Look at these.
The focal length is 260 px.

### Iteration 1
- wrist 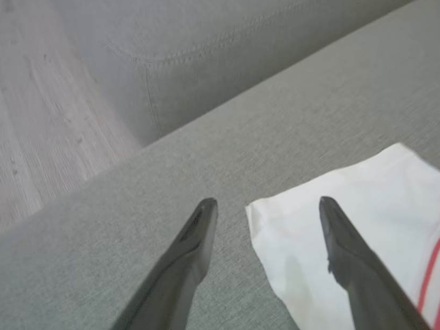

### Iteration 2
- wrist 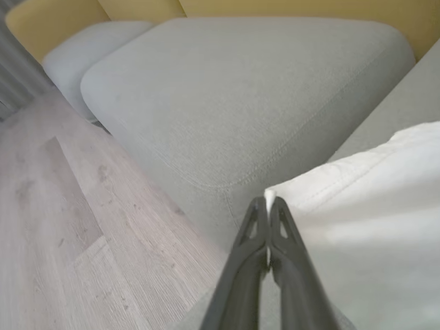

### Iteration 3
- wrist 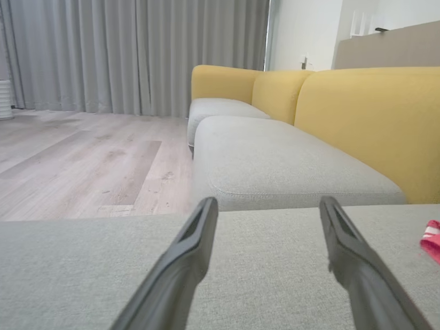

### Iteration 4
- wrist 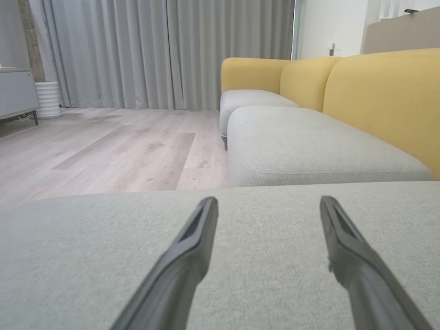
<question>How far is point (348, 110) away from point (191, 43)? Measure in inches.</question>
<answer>about 107.5in</answer>
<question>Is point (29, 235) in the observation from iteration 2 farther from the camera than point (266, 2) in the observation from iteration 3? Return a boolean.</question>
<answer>false</answer>
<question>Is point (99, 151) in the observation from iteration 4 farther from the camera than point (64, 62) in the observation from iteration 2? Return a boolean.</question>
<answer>true</answer>
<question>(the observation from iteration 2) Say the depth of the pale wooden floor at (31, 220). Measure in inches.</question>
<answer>about 50.4in</answer>
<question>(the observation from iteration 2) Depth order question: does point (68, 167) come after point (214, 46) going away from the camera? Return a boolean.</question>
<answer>true</answer>
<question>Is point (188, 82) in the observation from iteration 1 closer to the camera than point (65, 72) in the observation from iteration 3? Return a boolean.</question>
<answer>true</answer>
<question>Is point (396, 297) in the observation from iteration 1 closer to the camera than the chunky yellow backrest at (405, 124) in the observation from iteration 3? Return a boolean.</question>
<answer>true</answer>
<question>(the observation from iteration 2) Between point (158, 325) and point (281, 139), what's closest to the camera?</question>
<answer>point (281, 139)</answer>
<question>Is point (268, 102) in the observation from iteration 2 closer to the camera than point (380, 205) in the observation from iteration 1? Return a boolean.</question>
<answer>false</answer>
